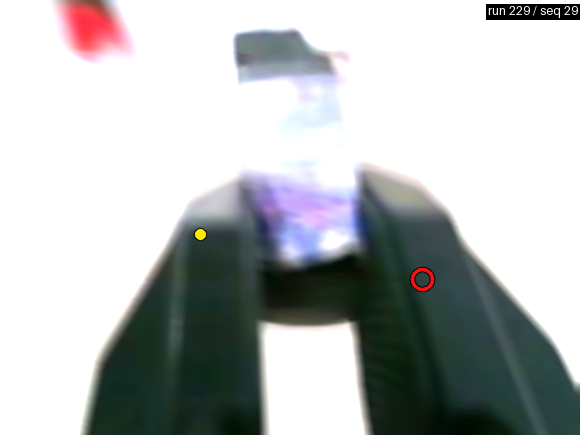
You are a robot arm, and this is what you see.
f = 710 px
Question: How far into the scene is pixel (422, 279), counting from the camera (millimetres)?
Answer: 69

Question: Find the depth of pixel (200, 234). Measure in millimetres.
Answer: 72

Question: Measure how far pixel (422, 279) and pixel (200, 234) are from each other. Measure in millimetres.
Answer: 22

